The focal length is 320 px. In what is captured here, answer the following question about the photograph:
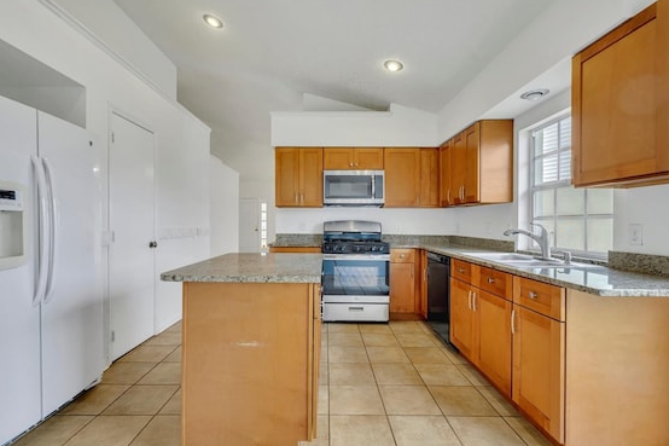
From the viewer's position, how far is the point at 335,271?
363 centimetres

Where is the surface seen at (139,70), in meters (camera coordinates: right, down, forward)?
(-1.80, -1.40, 2.90)

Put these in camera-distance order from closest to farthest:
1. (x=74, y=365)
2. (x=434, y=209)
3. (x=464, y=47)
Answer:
(x=74, y=365) < (x=464, y=47) < (x=434, y=209)

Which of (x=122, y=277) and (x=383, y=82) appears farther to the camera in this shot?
(x=383, y=82)

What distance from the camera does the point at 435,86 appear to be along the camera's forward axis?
3.33m

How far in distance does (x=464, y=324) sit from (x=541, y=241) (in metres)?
0.87

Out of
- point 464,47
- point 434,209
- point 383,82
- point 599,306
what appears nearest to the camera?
point 599,306

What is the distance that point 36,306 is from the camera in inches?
64.8

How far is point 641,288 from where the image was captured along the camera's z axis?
1.35 meters

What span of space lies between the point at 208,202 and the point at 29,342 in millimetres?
2918

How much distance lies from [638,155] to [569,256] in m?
0.90

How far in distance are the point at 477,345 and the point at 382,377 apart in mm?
747

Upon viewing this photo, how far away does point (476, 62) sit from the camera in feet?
9.04

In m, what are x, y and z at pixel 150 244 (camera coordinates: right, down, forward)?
(-1.78, 0.21, 3.05)

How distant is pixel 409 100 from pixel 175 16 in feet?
8.34

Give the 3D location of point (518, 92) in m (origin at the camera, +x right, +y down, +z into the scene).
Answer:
(1.34, -0.95, 2.36)

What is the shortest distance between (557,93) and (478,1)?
0.92 m

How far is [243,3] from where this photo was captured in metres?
2.48

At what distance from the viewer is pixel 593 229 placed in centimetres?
227

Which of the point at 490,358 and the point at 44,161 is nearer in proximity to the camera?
the point at 44,161

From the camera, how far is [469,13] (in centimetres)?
219

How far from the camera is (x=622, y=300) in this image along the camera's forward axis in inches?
60.0

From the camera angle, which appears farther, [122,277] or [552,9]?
[122,277]
